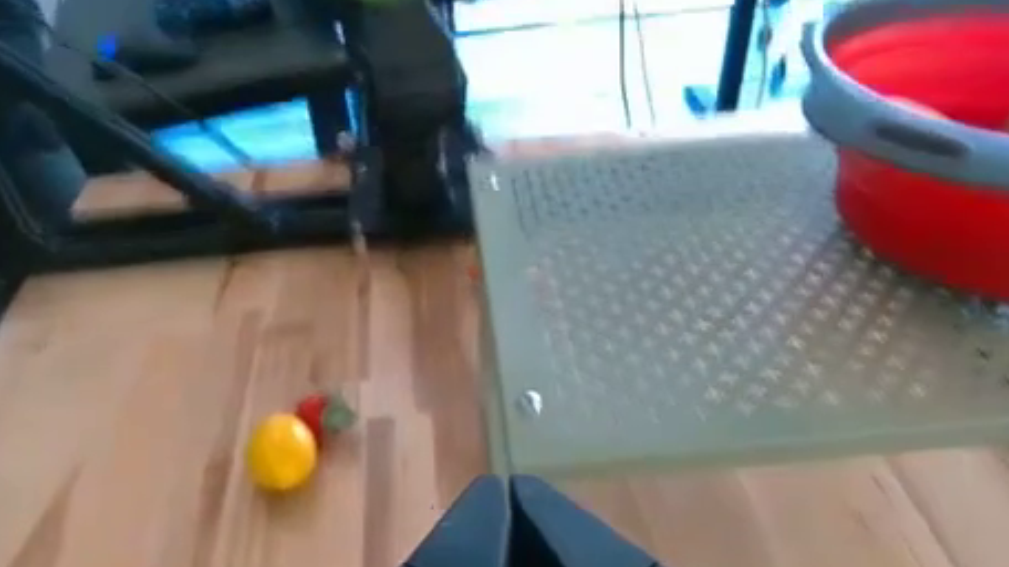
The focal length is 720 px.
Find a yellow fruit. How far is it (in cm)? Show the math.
Location: (284, 441)
Opposite edges: (282, 415), (282, 490)
Size in pixels = 490 - 415 = 75 px
Physical size ≈ 4.5 cm
Depth = focal length * physical size / size in pixels = 720 * 4.5 / 75 = 43.2 cm
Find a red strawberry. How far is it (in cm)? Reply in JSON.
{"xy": [324, 408], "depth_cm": 45.7}
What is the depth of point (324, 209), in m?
0.670
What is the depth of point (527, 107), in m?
2.827
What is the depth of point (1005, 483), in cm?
40.1
